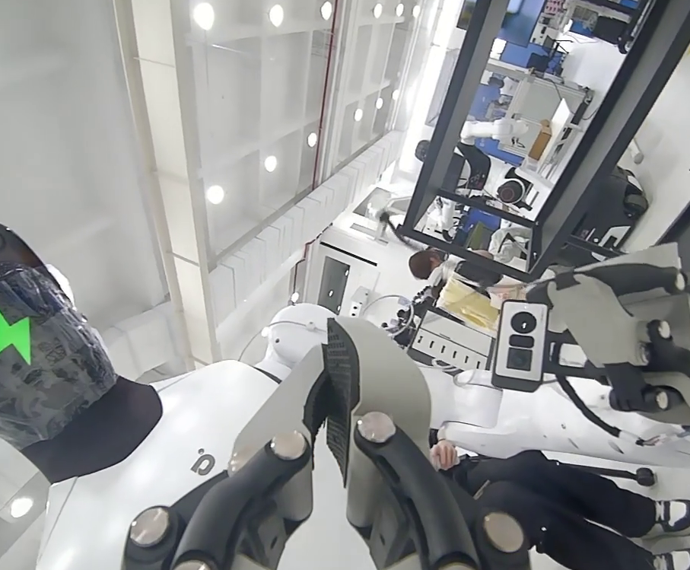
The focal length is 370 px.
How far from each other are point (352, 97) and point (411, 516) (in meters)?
5.79

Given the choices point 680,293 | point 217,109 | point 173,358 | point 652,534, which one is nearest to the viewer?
point 680,293

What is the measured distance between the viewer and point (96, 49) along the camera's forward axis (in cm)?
247.5

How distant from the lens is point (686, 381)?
0.15 m

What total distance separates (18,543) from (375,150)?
20.180ft

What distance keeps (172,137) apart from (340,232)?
314.5 centimetres

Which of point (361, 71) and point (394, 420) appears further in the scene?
point (361, 71)

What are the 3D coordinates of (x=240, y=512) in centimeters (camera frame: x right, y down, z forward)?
(-2.0, 4.4, 6.5)

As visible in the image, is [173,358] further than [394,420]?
Yes

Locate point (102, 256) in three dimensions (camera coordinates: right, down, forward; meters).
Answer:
(-2.039, -0.207, 3.029)

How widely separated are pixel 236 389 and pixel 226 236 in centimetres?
397.9

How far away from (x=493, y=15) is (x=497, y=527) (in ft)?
3.04

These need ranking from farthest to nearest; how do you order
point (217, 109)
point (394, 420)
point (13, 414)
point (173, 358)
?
point (173, 358), point (217, 109), point (13, 414), point (394, 420)

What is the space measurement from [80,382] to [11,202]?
2816 millimetres

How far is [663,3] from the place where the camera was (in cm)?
68.7

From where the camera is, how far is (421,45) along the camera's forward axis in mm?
5205

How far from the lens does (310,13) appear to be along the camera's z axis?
3958mm

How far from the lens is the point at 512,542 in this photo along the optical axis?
2.47 inches

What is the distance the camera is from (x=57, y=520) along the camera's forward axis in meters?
0.30

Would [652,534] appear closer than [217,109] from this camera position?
Yes

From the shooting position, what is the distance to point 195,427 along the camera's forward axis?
34.8 centimetres

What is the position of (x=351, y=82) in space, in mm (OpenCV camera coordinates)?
(56, -2651, 5126)

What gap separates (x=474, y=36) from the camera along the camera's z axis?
0.72 m
